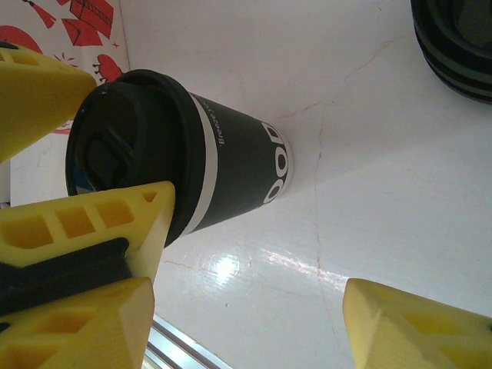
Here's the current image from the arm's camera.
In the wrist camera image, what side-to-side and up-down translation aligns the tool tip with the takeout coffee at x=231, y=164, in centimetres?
0.8 cm to the left, then 1.8 cm up

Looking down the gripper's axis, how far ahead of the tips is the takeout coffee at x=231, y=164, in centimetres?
about 6.0 cm

